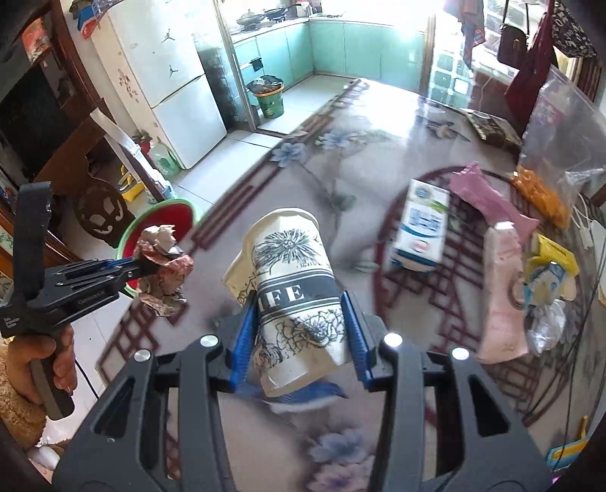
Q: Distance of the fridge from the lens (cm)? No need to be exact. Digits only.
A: 107
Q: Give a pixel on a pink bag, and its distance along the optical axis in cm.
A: [488, 196], 24 cm
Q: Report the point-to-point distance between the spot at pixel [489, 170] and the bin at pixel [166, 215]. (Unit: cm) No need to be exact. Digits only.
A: 72
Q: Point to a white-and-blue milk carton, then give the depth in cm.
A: [420, 226], 24 cm
